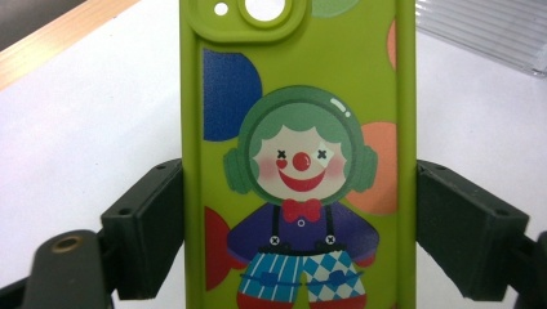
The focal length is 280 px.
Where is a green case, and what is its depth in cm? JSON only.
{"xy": [298, 80], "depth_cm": 7.6}
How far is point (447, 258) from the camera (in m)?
0.071
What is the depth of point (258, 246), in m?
0.079
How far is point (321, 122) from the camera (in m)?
0.076
